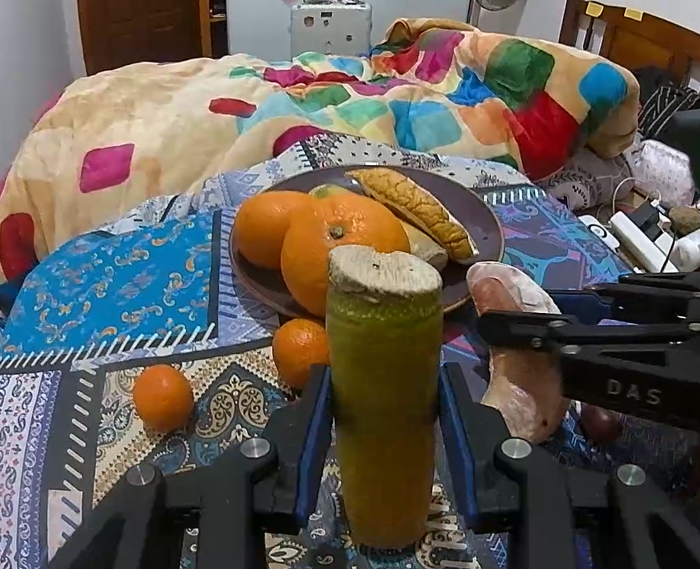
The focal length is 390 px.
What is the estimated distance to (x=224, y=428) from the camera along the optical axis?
0.597 ft

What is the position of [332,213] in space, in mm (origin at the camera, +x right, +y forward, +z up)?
(-9, 189, 35)

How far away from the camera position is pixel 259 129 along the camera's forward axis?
18.68 inches

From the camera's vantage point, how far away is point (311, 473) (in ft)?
0.26

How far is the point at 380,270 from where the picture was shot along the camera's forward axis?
9.9cm

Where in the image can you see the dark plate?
(475,210)

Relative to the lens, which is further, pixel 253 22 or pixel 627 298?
pixel 253 22

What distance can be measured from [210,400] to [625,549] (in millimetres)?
195

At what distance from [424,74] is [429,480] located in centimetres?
94.4

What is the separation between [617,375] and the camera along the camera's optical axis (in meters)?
0.10

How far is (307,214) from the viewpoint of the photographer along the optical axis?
0.19m

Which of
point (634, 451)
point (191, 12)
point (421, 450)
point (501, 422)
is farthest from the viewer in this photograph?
point (191, 12)

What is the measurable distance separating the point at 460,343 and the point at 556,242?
14.5 centimetres

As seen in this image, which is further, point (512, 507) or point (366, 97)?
point (366, 97)

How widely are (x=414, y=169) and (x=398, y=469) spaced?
0.929 feet

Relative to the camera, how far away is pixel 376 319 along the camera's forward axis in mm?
93

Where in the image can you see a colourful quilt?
(386, 103)

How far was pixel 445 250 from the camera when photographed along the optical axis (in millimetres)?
231

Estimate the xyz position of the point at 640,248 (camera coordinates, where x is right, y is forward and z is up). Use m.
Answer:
(0.512, 0.545, 0.063)
